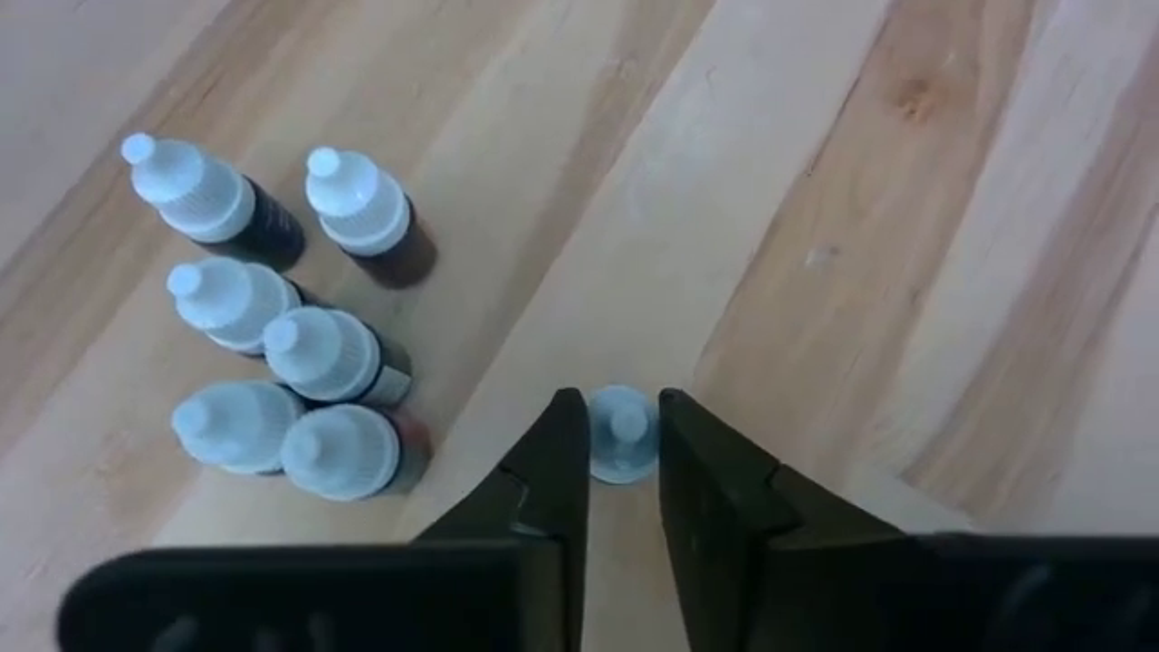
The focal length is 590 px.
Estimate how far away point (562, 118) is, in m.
0.16
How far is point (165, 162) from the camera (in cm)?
11.0
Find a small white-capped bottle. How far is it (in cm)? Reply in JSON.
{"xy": [210, 201], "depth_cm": 11.9}
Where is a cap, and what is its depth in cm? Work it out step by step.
Position in the image: (339, 446)
Edge pixels: (283, 465), (398, 442)
Apparent span = sqrt((398 - 283)**2 + (465 - 442)**2) = 117 px
Real span ~ 2.0 cm
Distance from the camera = focal length * real span / apparent span = 590 * 2.0 / 117 = 10.1 cm
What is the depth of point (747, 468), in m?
0.07
